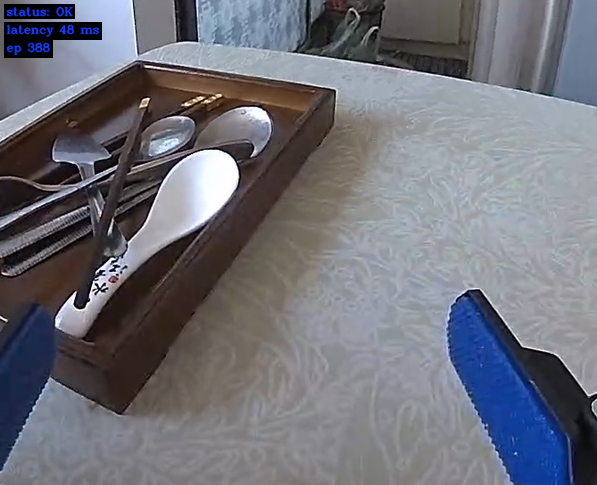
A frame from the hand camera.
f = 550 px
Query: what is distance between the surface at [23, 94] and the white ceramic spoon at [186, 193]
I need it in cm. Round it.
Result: 82 centimeters
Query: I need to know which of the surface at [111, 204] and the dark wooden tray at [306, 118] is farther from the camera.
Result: The dark wooden tray at [306, 118]
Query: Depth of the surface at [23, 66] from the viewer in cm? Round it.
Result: 88 centimeters
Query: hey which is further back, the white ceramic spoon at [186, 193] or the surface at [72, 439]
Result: The white ceramic spoon at [186, 193]
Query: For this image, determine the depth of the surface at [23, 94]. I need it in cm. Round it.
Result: 91 centimeters
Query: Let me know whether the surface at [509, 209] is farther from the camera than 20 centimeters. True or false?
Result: True
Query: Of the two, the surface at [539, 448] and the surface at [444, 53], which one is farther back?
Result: The surface at [444, 53]
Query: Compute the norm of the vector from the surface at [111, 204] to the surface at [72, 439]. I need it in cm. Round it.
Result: 12 centimeters
